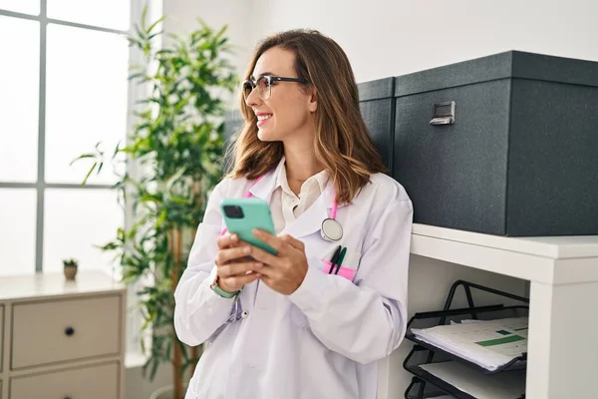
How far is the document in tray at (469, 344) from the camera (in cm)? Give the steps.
Edge pixels: (410, 332), (528, 326)
Physical size ≈ 23.7 cm
Size in the image = √((528 − 410)² + (332 − 326)²) = 118 px
Focal length ≈ 550 px
Distance from the camera = focal length × physical size ÷ size in the image = 550 × 23.7 ÷ 118 = 110.5 cm
